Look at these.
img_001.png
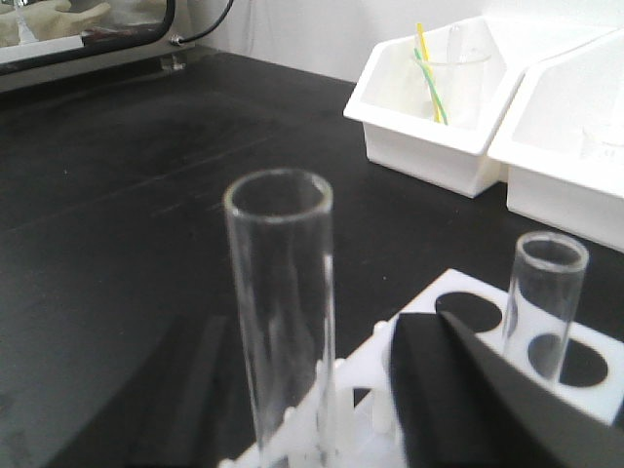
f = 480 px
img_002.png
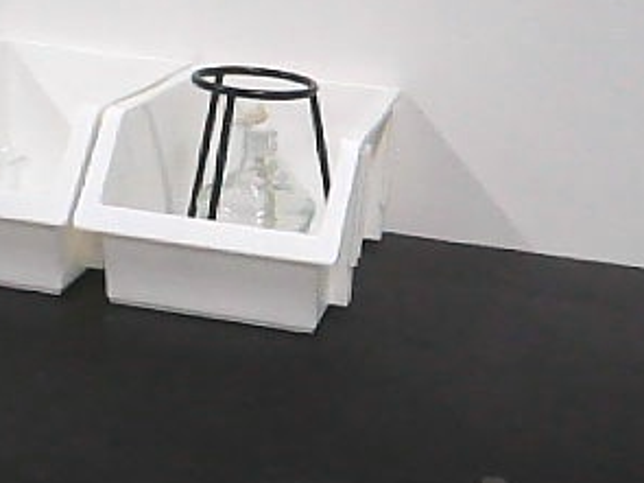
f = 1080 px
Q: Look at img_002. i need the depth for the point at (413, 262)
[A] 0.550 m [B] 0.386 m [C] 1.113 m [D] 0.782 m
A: [D]
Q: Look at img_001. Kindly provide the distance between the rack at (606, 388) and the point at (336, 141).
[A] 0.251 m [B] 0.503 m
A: [B]
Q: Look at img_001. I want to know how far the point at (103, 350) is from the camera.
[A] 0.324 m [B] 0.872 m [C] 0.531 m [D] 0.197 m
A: [A]
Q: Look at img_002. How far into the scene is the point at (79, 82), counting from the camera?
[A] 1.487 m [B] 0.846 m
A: [B]
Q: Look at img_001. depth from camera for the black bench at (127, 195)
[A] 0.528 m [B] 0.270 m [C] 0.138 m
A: [A]
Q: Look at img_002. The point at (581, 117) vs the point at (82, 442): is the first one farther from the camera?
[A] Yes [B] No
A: [A]
